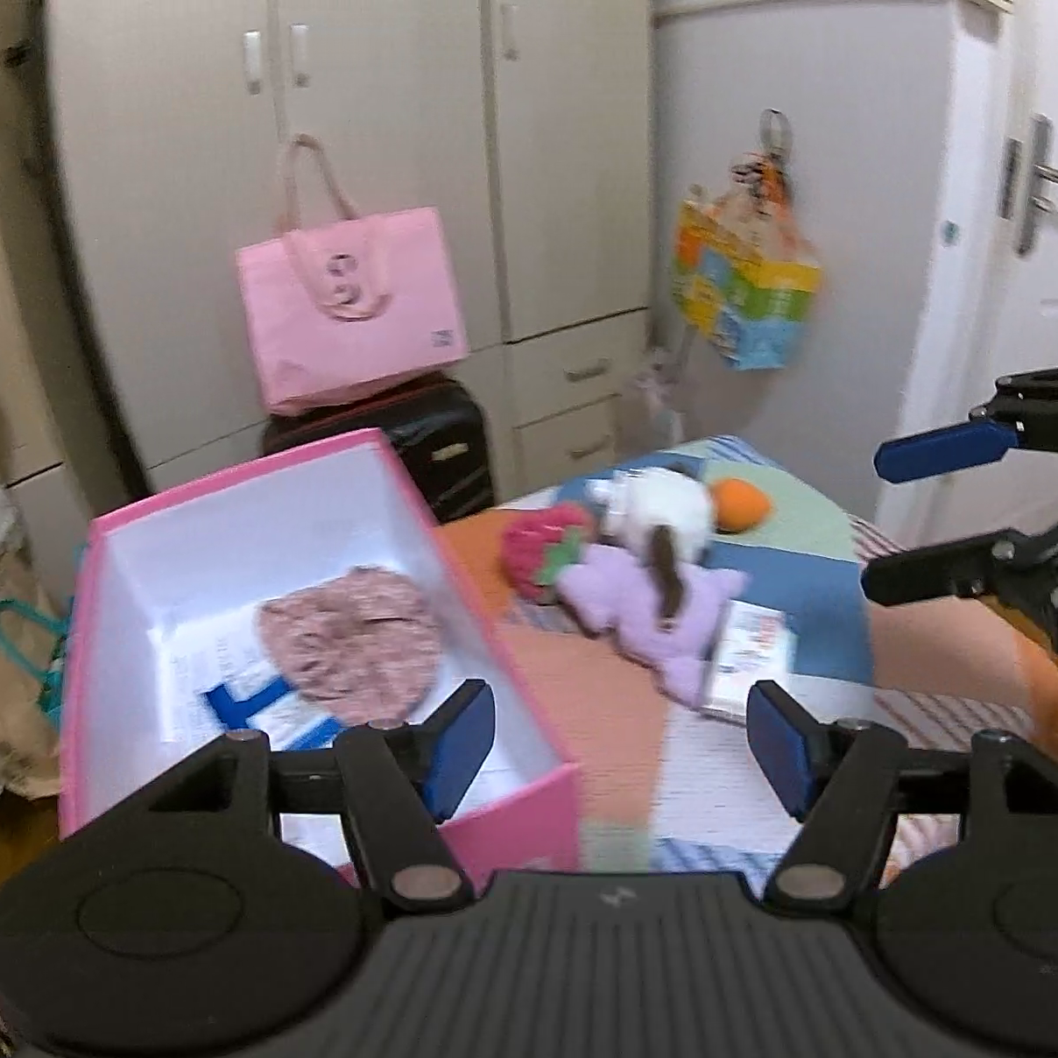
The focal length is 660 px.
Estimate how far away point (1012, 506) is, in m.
1.15
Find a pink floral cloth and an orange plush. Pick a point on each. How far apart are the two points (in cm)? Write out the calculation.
Pink floral cloth: pixel (353, 649), depth ≈ 33.6 cm
Orange plush: pixel (743, 502), depth ≈ 48.4 cm
Gap across the image ≈ 25.5 cm
Depth gap = 48.4 − 33.6 = 14.8 cm
Straight-line distance = √(gap across the image² + depth gap²) = √(25.5² + 14.8²) = 29.5 cm
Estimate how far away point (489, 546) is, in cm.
48.8
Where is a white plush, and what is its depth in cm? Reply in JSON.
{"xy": [659, 509], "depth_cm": 41.7}
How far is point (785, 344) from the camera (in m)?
1.01
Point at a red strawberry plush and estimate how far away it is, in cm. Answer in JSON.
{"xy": [541, 548], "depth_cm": 41.5}
